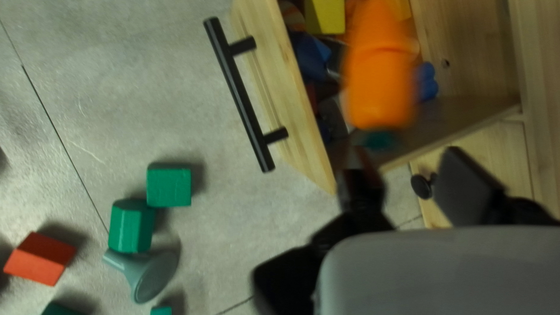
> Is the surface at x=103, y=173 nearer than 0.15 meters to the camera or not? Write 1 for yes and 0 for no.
0
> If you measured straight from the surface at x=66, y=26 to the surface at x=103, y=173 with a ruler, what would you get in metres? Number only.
0.135
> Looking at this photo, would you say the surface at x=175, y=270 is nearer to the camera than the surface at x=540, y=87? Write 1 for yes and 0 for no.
0
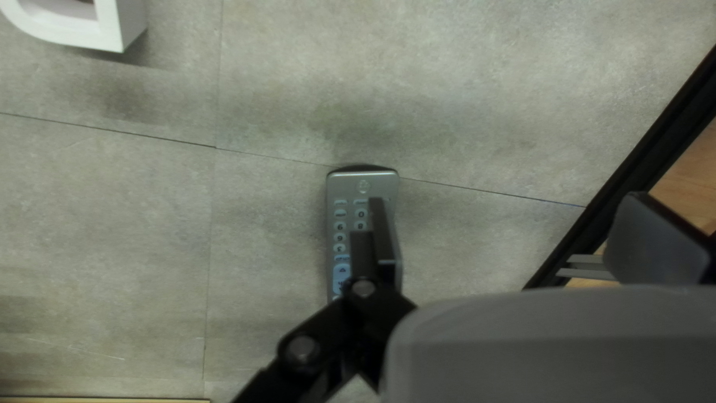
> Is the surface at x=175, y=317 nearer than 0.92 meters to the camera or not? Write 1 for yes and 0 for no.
1
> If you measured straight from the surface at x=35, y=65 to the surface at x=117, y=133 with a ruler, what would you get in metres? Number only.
0.052
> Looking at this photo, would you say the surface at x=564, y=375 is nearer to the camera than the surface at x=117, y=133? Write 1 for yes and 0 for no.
1
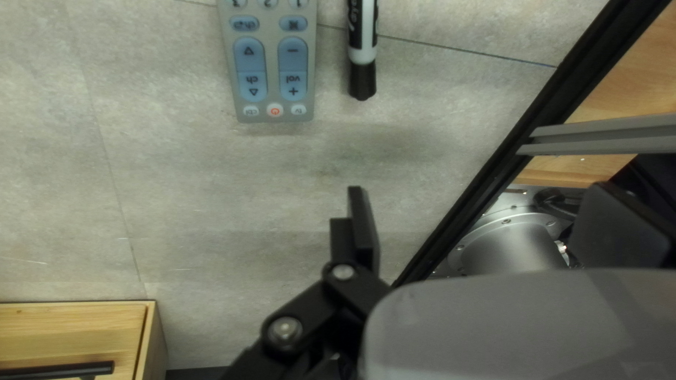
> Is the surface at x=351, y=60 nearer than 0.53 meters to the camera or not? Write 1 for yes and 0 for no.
1
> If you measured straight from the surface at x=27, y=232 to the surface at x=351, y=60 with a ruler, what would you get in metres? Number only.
0.307
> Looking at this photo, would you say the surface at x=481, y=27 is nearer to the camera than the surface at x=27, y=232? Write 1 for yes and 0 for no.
1
